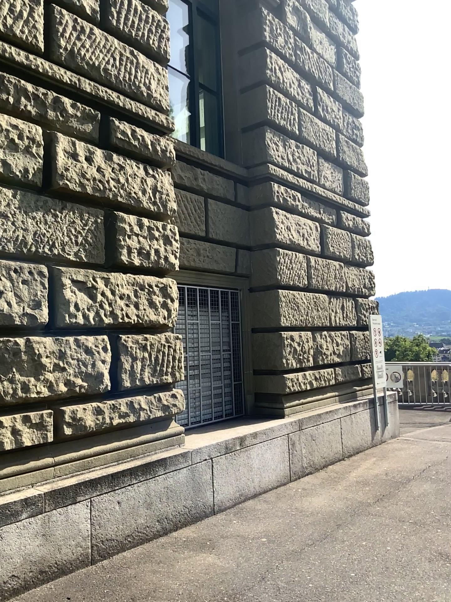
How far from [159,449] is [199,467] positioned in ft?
1.38

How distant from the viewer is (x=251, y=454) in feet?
16.3

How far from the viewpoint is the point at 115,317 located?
157 inches

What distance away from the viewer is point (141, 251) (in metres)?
4.27

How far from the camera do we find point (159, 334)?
4.35 meters

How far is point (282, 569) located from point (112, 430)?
5.14ft

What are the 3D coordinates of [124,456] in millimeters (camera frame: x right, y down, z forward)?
(-787, 1271, 3936)

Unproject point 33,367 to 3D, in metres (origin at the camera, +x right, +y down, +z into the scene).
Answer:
(-1.31, 0.49, 3.41)

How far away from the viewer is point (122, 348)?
158 inches

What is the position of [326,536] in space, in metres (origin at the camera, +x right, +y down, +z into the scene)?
(0.80, 1.90, 3.93)

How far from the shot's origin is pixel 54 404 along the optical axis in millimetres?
3498

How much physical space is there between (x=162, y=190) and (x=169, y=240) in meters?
0.46

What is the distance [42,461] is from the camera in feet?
11.2

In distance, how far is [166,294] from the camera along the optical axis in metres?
4.45

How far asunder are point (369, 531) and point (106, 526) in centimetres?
207

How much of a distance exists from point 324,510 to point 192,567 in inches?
63.8

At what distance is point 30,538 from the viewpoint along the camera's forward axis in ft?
10.2
